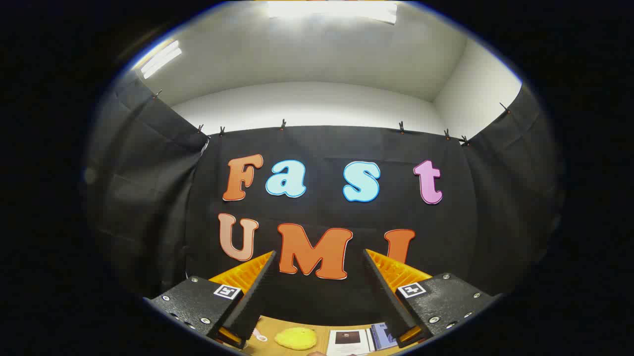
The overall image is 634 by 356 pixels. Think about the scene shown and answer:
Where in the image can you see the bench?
[270, 329]

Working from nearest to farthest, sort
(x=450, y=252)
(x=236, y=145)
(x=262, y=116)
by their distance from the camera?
1. (x=450, y=252)
2. (x=236, y=145)
3. (x=262, y=116)

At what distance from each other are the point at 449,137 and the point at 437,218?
70.1cm

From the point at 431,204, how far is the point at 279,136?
103.1 cm

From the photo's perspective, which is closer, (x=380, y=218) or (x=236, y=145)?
(x=380, y=218)

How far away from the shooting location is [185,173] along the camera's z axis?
0.85m

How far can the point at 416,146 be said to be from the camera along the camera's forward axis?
0.87 metres

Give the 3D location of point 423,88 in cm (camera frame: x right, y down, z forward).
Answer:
(130.2, -141.9, 141.0)

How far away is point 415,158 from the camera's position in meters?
0.84

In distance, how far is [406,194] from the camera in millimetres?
761

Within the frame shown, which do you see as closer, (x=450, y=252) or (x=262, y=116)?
(x=450, y=252)

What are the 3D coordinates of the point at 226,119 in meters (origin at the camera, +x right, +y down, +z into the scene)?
(-0.999, -0.783, 1.375)

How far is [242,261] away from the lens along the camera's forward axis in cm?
72.6

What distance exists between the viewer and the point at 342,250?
689mm

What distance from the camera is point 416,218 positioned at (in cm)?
70.9

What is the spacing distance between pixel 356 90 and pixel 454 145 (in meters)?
1.22

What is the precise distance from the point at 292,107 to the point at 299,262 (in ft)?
4.78

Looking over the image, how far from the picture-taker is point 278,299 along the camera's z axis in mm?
619
